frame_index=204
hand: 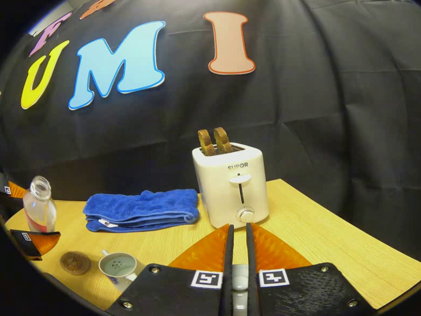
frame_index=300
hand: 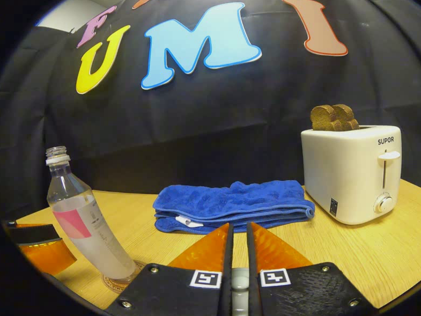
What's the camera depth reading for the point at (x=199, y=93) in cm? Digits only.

37.6

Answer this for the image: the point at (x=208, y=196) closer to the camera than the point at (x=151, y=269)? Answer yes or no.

no

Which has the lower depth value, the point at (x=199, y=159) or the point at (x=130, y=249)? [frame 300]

point at (x=130, y=249)

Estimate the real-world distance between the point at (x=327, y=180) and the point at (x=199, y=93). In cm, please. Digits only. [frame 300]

33.3

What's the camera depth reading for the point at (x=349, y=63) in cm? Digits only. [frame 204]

27.5

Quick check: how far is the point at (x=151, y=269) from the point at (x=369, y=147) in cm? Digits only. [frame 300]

23.5

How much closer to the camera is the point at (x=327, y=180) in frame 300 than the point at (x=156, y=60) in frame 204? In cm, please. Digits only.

17.3

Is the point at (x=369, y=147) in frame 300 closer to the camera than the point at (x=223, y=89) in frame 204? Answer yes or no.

yes

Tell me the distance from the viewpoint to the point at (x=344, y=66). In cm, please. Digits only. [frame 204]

29.1

